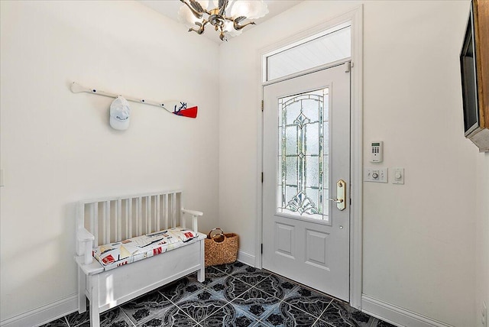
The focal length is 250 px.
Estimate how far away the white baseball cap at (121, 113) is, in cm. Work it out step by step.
Opposite edges: (120, 96), (119, 130)
Actual size ≈ 31.3 cm
Apparent size = √((120 - 119)² + (130 - 96)²) = 34 px
Distance = focal length · actual size / apparent size = 250 · 31.3 / 34 = 230.1 cm
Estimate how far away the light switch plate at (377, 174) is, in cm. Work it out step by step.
Opposite edges: (363, 175), (387, 175)
Actual size ≈ 19.5 cm
Apparent size = 387 - 363 = 24 px
Distance = focal length · actual size / apparent size = 250 · 19.5 / 24 = 203.1 cm
